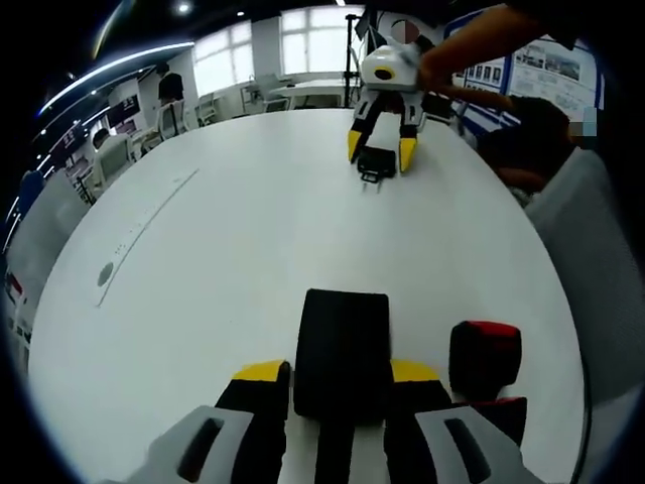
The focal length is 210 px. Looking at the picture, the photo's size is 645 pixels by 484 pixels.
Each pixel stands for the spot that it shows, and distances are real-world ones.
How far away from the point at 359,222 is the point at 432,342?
131 mm

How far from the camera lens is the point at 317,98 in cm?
206.4

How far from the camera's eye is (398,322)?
0.144 metres

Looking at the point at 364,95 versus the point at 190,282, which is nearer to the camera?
the point at 190,282

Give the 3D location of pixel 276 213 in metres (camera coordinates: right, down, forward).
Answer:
(-0.061, -0.050, 0.222)

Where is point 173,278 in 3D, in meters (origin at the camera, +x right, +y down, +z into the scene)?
(-0.159, 0.019, 0.170)

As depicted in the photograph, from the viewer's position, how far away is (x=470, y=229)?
20.2cm

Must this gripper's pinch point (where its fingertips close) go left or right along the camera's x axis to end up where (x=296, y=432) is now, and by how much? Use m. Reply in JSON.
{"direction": "left", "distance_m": 0.025}

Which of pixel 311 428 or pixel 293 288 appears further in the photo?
pixel 293 288

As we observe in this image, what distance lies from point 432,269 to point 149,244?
12.95 inches

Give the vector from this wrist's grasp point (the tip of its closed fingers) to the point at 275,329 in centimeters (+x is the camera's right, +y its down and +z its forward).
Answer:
(-4.4, -0.9, 2.7)

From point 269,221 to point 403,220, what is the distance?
5.49 inches

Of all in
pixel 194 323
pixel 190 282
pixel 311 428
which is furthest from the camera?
pixel 190 282

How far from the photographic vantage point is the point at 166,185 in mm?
305

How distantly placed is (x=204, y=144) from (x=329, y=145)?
0.365m

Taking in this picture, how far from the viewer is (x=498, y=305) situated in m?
0.144

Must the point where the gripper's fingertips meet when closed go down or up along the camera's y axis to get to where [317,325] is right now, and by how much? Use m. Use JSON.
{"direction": "up", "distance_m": 0.024}

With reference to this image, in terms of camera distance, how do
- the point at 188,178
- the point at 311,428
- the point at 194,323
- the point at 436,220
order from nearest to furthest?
the point at 311,428 → the point at 194,323 → the point at 436,220 → the point at 188,178

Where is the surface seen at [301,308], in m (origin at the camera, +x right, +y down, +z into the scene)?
(-0.023, 0.036, 0.153)

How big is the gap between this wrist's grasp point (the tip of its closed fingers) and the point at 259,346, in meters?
0.057

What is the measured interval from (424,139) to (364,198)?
293 millimetres

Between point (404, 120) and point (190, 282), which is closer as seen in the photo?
point (190, 282)

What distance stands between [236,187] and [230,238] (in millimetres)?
106

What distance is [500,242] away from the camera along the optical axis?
0.190 meters

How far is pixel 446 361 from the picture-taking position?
0.399 ft

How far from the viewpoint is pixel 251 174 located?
0.283 metres

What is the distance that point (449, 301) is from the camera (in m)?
0.151
